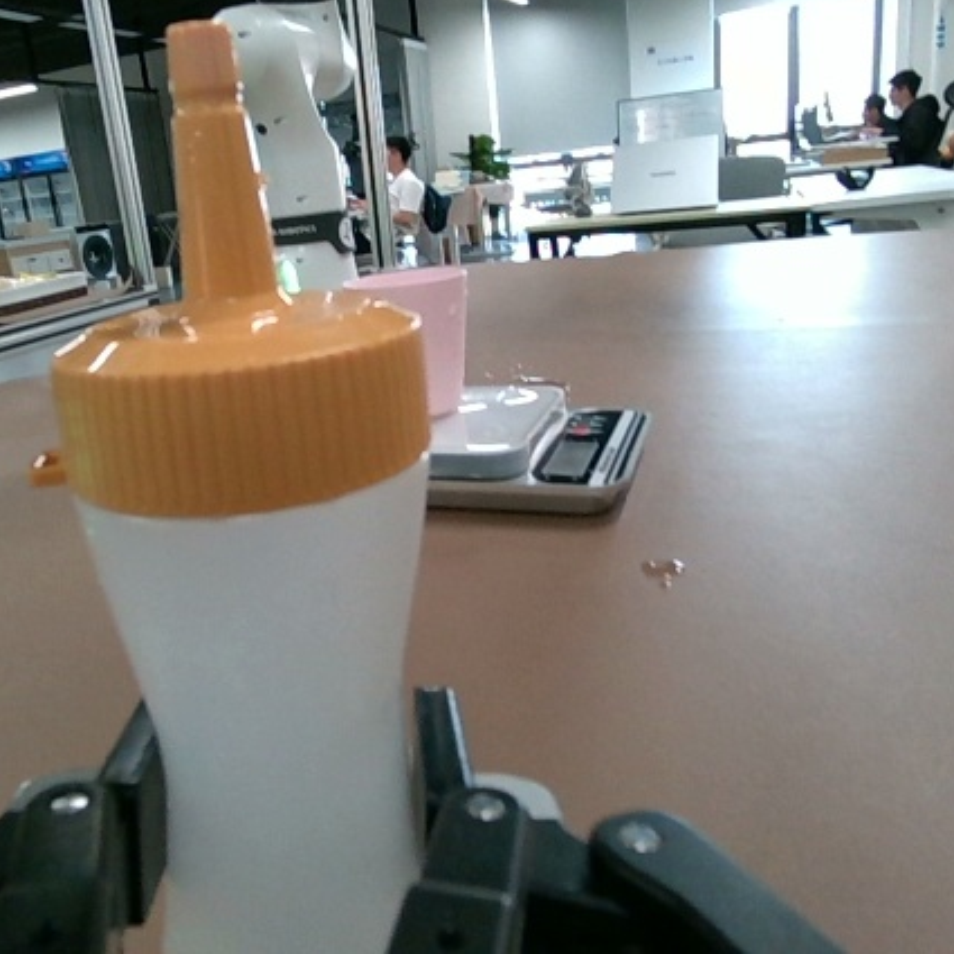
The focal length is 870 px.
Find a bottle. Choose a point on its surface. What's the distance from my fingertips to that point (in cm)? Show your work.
Where the fingertips would meet: at (305, 735), depth: about 16.4 cm
Bottle: at (245, 420), depth: about 9.8 cm
Ahead = object depth - fingertip depth = 9.8 - 16.4 = -6.6 cm
Right of the fingertips: about -0.2 cm
Down from the fingertips: about -6.0 cm
Total distance = sqrt(ahead^2 + right^2 + down^2) = sqrt((-6.6)^2 + (-0.2)^2 + (-6.0)^2) = 8.9 cm
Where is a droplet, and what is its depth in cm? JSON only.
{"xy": [663, 571], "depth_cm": 38.7}
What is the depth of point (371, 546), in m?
0.11
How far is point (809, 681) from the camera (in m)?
0.30
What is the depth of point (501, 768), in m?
0.27
